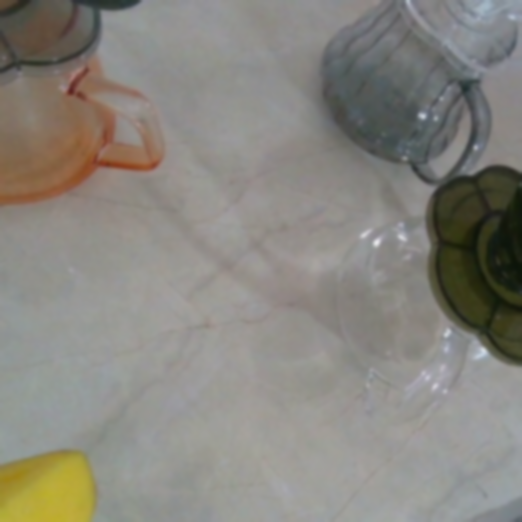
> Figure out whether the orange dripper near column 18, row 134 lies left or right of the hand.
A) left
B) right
A)
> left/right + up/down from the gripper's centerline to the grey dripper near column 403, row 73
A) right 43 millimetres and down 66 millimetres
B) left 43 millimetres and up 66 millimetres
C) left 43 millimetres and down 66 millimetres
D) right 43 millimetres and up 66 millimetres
D)
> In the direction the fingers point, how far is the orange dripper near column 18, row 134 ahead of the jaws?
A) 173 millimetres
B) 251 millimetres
A)
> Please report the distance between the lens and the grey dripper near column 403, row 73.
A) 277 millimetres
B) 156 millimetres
A)
